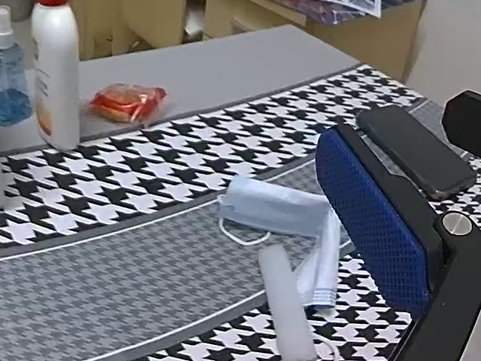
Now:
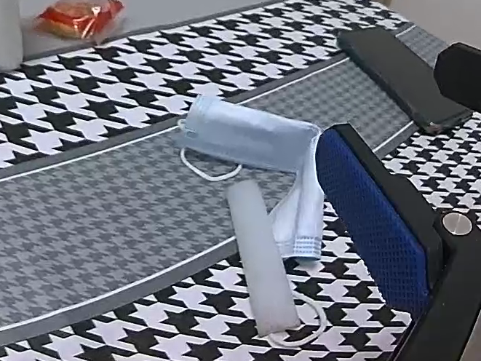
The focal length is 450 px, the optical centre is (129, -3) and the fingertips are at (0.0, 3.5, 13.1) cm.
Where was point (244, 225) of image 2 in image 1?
[272, 280]
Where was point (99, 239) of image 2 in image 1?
[152, 293]
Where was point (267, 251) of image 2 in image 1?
[291, 300]
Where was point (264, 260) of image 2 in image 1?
[288, 308]
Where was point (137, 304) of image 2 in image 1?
[185, 344]
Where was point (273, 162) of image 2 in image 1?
[297, 229]
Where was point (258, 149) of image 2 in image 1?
[285, 219]
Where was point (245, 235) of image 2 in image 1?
[273, 288]
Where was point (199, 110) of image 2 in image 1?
[235, 187]
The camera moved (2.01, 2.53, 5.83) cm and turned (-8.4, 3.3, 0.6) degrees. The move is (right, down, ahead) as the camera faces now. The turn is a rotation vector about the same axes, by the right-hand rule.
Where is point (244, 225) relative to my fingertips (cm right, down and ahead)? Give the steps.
In image 1: (272, 280)
Lens distortion: too large to triangulate
Depth ≈ 23.7 cm
Right of the camera ≈ 6.9 cm
Down from the camera ≈ 13.6 cm
Offset = (right, down, depth) − fingertips = (6.9, 13.6, 23.7) − (0.0, 3.5, 13.1) = (6.9, 10.1, 10.6) cm
Between the fingers? no
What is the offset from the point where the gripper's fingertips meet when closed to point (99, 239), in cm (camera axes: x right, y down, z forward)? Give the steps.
In image 1: (152, 293)
Lens distortion: too large to triangulate
Depth ≈ 23.7 cm
Right of the camera ≈ -1.8 cm
Down from the camera ≈ 14.2 cm
Offset = (right, down, depth) − fingertips = (-1.8, 14.2, 23.7) − (0.0, 3.5, 13.1) = (-1.8, 10.7, 10.6) cm
Between the fingers? no
